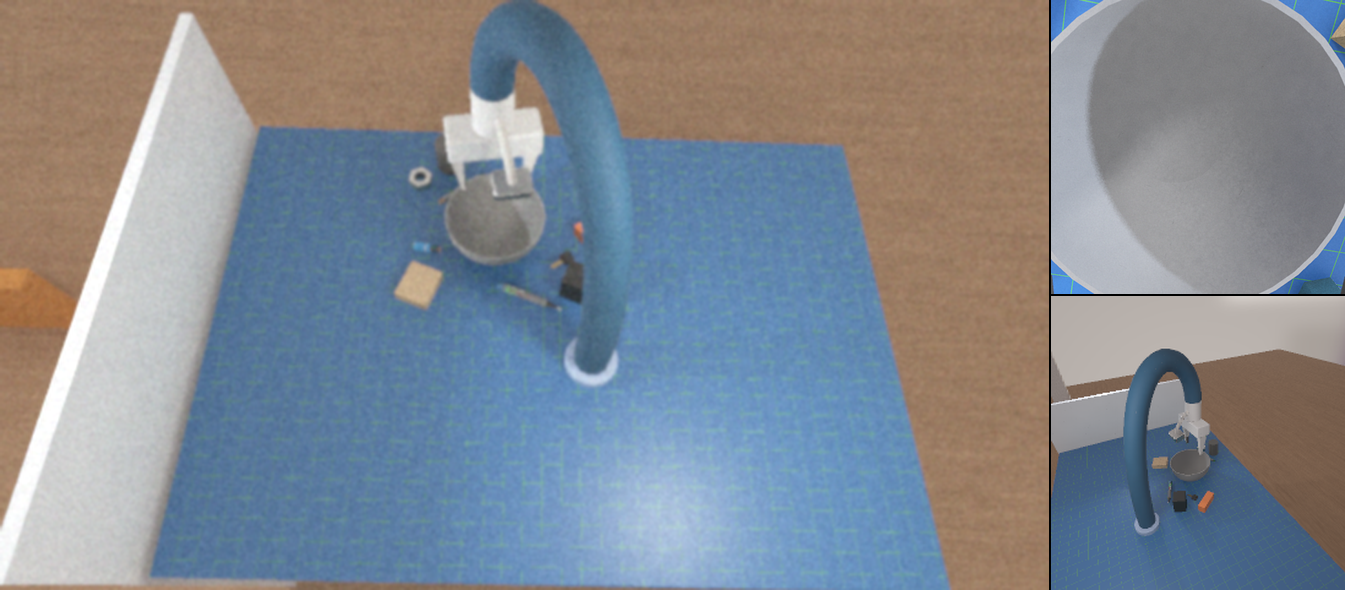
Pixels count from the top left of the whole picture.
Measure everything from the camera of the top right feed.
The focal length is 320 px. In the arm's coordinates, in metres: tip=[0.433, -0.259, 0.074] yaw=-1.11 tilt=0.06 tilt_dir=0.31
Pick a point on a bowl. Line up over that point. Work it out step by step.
Bowl: pixel (1186, 147)
Going straight down, the gripper lands at: (1171, 165)
Offset right in the picture ≈ 0.010 m
Offset up in the picture ≈ 0.014 m
Picture right, in the arm's axes = (cos(yaw), sin(yaw)) = (cos(-1.11), sin(-1.11)) = (0.445, -0.896)
Picture up, in the arm's axes = (-sin(yaw), cos(yaw)) = (0.896, 0.445)
Move = offset right * picture right + offset up * picture up = 0.010 * (0.445, -0.896) + 0.014 * (0.896, 0.445) = (0.017, -0.003) m
New position = tip + move = (0.433, -0.259) + (0.017, -0.003) = (0.450, -0.262) m
Length of the move = sqrt(0.017^2 + (-0.003)^2) = 0.017 m
Already lined up (within 0.02 m)? 0.017 < 0.02, so yes
